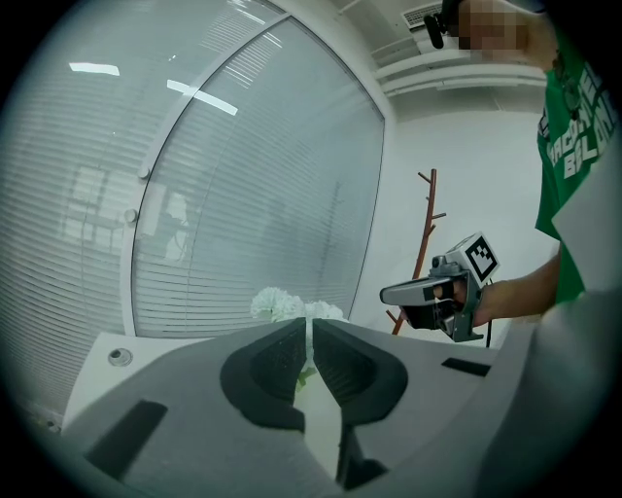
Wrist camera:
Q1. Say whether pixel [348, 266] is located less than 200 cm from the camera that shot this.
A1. Yes

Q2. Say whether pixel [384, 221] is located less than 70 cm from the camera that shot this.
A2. No

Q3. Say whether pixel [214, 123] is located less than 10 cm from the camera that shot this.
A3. No

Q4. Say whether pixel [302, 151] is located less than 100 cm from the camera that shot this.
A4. Yes

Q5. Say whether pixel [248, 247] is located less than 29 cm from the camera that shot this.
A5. No

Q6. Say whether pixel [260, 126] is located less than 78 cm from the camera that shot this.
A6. Yes

